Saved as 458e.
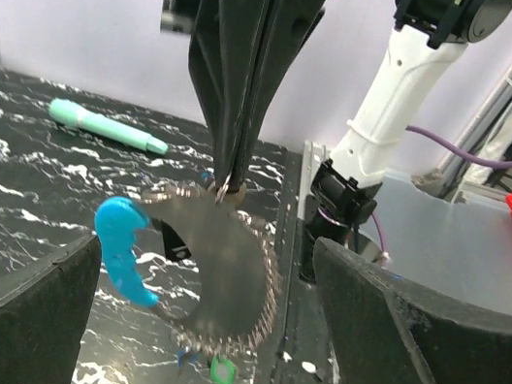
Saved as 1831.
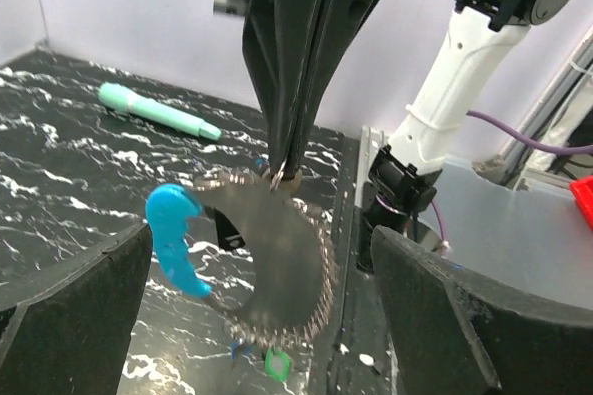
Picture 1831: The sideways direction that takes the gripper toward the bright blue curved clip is left.
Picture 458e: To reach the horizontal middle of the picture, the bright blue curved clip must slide right.
